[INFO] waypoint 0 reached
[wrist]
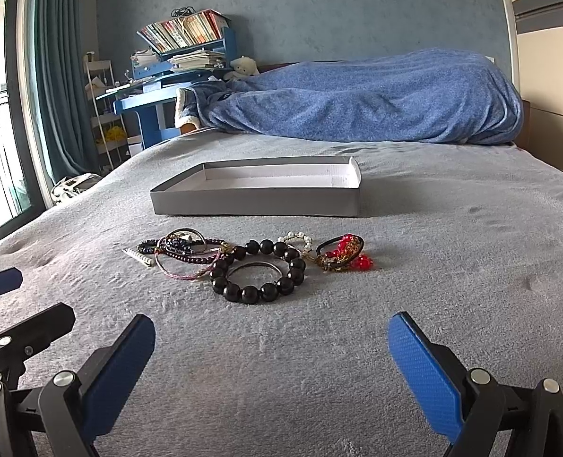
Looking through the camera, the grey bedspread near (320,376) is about 15 cm away.
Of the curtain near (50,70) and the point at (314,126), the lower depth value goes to the point at (314,126).
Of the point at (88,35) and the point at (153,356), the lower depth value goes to the point at (153,356).
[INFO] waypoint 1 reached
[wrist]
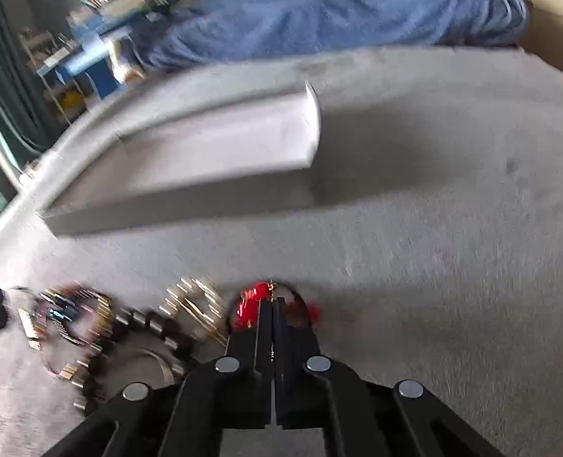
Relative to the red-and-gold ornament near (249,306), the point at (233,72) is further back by 50 cm.
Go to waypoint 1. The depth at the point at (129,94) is 69 cm.
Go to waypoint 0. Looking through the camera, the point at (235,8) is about 154 cm away.
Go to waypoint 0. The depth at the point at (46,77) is 127 cm.
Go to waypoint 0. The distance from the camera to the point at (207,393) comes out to 14 cm.
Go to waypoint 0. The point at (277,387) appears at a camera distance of 15 cm.
